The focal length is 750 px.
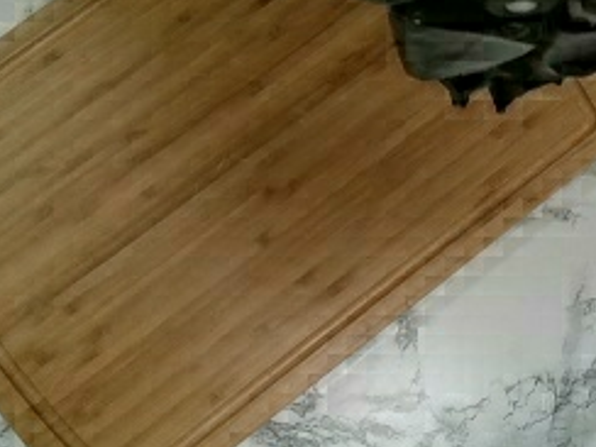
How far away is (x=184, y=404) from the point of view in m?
0.45

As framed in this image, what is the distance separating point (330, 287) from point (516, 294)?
115 millimetres

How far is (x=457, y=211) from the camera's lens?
0.46 m

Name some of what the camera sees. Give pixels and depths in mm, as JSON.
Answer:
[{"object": "bamboo cutting board", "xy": [186, 225], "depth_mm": 465}]

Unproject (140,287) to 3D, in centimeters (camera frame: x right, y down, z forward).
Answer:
(-9.4, 3.8, 46.0)

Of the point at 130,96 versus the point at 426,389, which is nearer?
the point at 426,389

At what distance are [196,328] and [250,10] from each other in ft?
0.67

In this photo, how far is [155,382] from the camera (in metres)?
0.45

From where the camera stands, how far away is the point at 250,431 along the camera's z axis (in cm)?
44.5

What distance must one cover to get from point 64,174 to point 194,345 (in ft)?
0.44

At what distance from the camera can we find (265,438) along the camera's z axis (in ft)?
1.47

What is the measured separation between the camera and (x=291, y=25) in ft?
1.59

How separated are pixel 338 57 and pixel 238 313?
17.3 centimetres

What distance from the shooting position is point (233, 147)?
47.3 centimetres

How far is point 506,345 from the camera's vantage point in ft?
1.48

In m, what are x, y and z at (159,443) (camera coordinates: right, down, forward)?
(-0.080, 0.128, 0.444)
